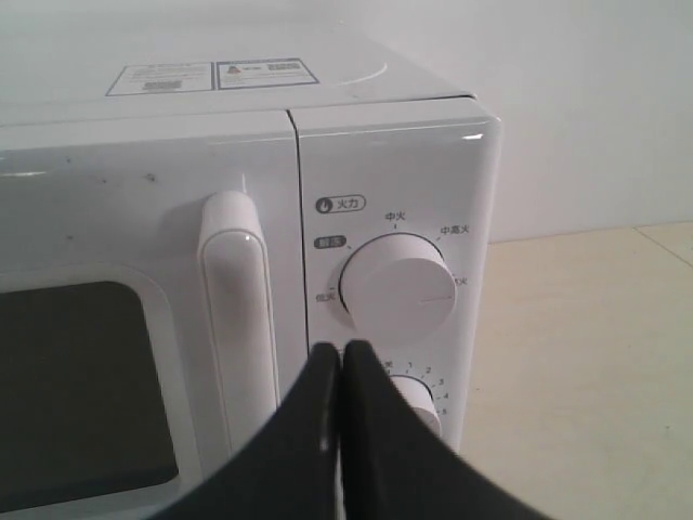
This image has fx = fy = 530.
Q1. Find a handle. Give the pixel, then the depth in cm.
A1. column 233, row 304, 17 cm

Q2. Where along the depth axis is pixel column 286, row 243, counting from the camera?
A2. Around 20 cm.

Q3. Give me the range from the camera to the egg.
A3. No egg in this image.

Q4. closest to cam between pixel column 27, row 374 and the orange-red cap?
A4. No orange-red cap visible.

